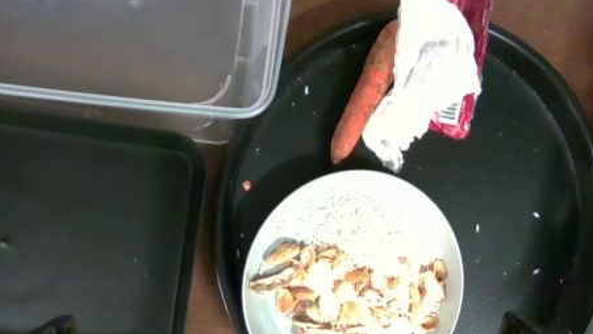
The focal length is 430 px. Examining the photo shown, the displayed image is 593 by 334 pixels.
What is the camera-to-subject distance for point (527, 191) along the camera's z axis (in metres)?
0.40

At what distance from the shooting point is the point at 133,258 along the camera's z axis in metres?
0.32

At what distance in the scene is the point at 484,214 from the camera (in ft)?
1.27

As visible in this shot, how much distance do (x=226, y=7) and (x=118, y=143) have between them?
0.453 ft

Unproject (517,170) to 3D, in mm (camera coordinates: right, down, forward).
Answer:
(205, 3, 397)

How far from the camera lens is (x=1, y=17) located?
312 mm

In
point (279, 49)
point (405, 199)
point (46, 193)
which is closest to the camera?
point (279, 49)

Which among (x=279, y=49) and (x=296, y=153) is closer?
(x=279, y=49)

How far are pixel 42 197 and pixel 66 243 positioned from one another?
0.124 feet

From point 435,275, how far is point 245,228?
0.551 ft

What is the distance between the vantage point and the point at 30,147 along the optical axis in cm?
30.9

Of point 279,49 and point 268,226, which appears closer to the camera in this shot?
point 279,49

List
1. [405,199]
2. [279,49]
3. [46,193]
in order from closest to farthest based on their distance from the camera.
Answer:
[279,49], [46,193], [405,199]

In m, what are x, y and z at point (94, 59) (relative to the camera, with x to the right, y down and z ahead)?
(-0.153, -0.081, 0.324)

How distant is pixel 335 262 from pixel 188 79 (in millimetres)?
186

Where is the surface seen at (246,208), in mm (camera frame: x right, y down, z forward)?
(-40, 33, 339)

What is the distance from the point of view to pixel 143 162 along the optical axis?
326mm

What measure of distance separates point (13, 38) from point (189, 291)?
22.7cm

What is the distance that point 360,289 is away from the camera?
33.9cm

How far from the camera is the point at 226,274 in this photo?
320 millimetres

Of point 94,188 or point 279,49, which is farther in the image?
point 94,188

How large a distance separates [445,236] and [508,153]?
0.347 ft

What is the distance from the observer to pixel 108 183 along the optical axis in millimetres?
319
